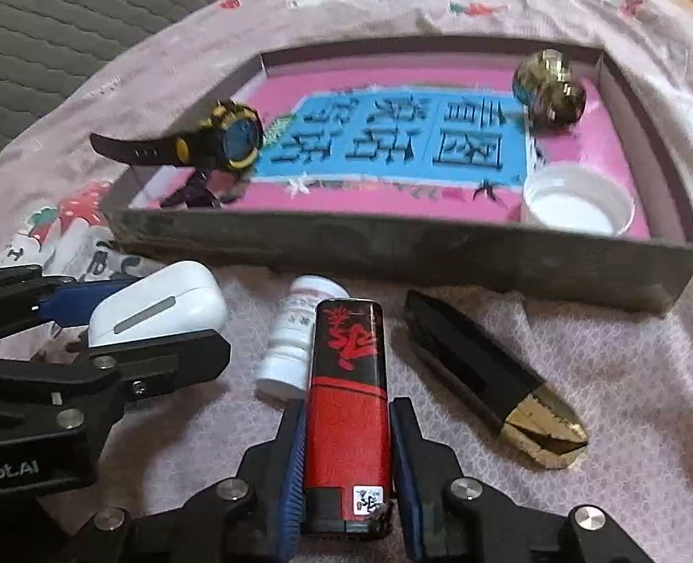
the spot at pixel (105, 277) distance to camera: 21.8 centimetres.
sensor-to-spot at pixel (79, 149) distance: 35.5 centimetres.
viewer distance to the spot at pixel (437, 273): 16.2 centimetres.
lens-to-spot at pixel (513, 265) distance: 14.4 centimetres.
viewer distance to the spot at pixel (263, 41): 43.7 centimetres.
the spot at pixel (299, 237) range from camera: 17.0 centimetres.
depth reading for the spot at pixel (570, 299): 14.6 centimetres.
